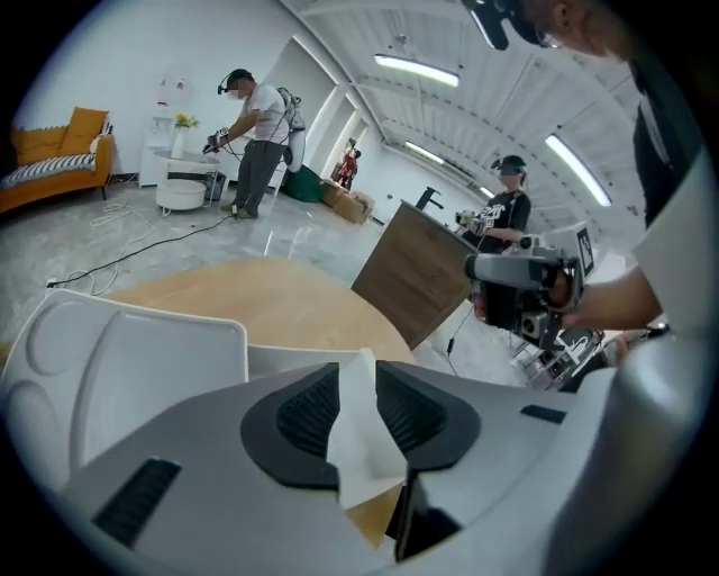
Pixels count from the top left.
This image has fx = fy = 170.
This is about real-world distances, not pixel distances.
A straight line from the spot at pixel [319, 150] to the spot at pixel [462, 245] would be four hundred sixteen centimetres long.
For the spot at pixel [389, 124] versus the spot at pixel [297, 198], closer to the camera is the spot at pixel [297, 198].
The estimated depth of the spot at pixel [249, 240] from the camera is one hundred twenty-five centimetres.
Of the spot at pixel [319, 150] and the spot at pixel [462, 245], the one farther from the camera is the spot at pixel [319, 150].
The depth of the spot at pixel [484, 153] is two hundred sixty centimetres.
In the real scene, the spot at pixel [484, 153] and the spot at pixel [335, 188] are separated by three hundred forty-four centimetres, point to point.
